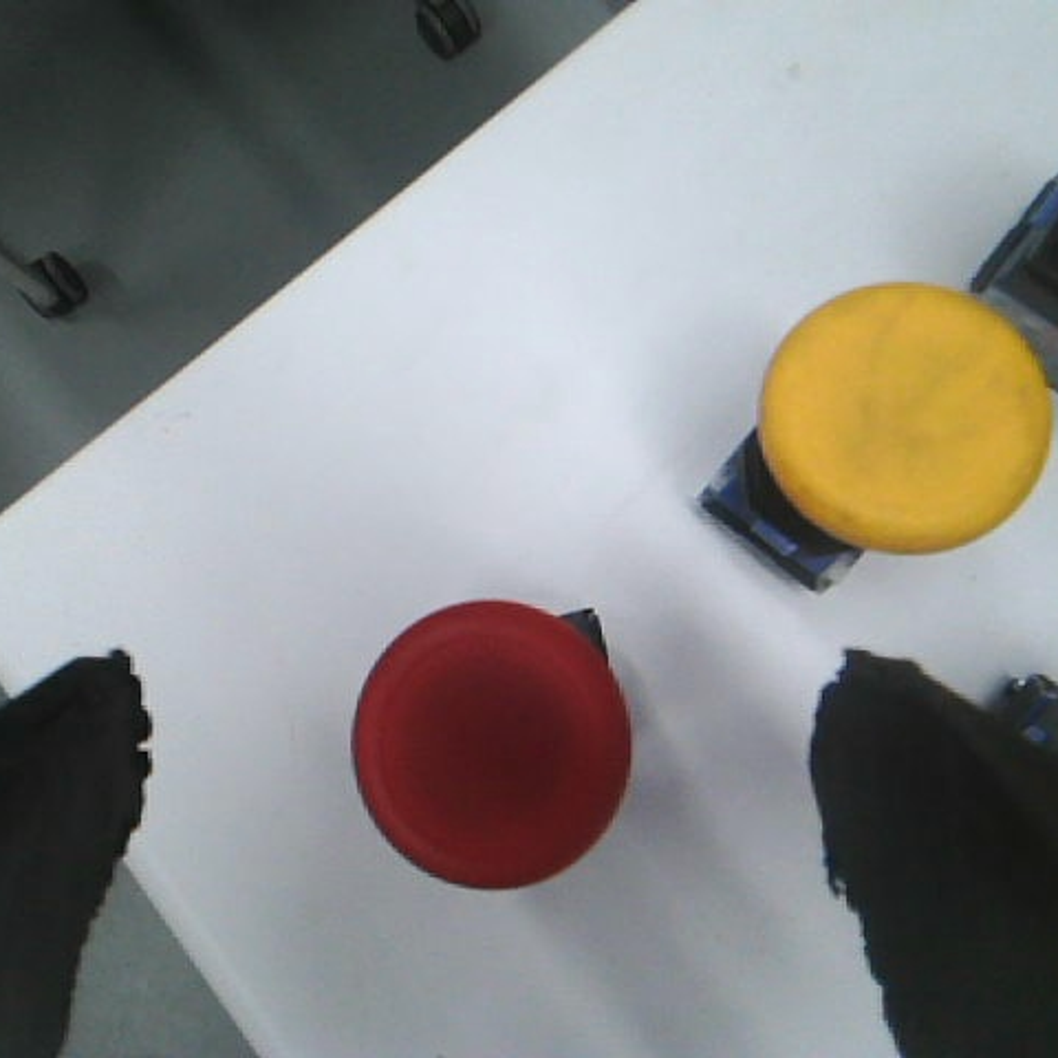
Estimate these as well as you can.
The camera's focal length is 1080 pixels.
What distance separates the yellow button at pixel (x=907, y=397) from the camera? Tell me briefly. The camera sees the yellow button at pixel (x=907, y=397) at a depth of 6 inches.
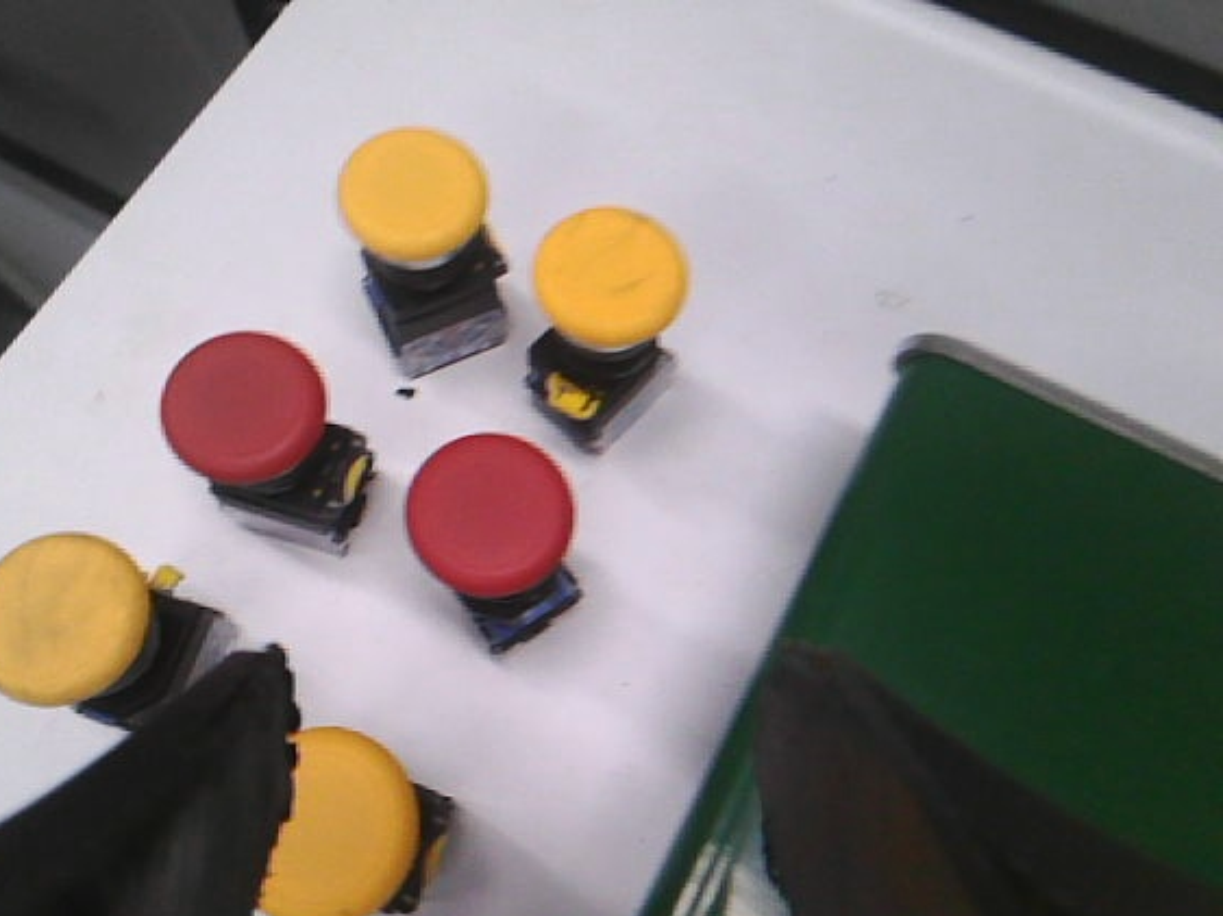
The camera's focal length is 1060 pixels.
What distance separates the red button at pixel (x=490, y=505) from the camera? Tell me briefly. The camera sees the red button at pixel (x=490, y=505) at a depth of 9 inches.
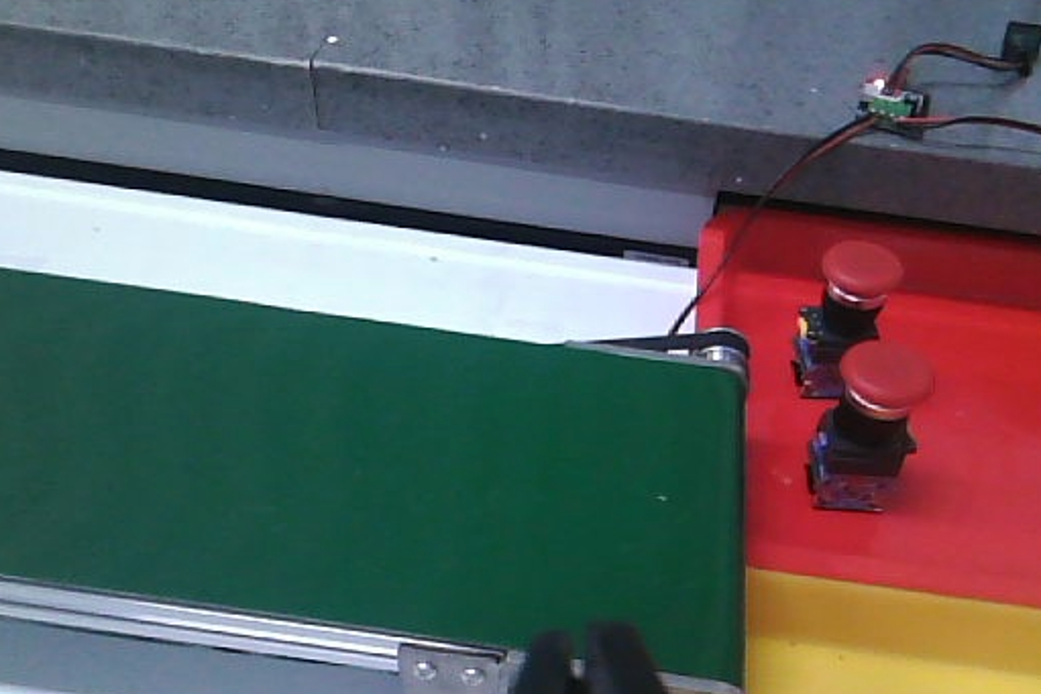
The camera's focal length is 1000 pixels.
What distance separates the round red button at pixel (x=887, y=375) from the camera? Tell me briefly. The camera sees the round red button at pixel (x=887, y=375) at a depth of 16 inches.
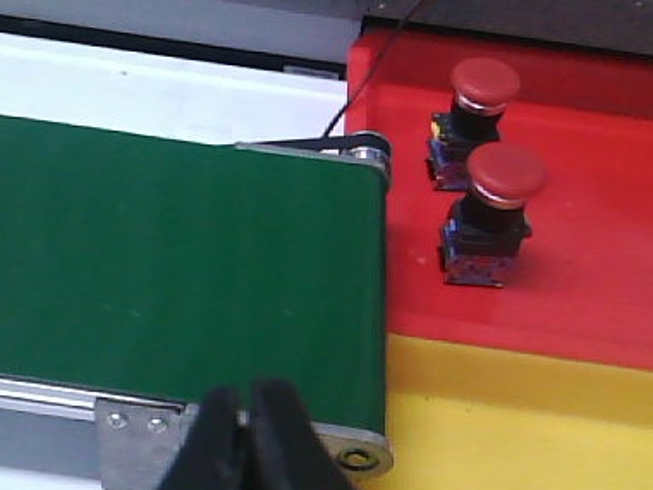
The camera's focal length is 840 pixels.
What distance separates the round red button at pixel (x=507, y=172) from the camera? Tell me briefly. The camera sees the round red button at pixel (x=507, y=172) at a depth of 16 inches.
